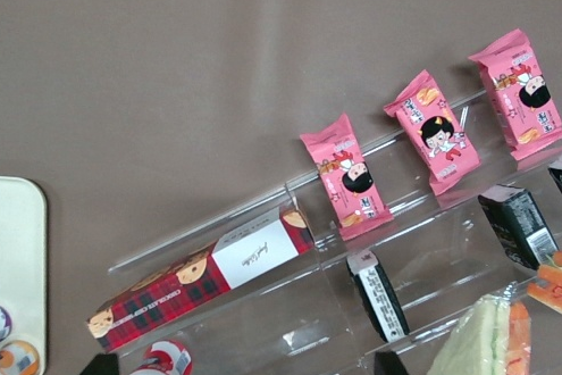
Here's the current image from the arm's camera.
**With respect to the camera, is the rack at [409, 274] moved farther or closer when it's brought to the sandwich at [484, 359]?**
closer

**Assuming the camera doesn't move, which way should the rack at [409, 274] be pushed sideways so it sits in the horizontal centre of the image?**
left

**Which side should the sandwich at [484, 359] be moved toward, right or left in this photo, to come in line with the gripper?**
left

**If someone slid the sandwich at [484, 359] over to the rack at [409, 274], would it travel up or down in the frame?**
up

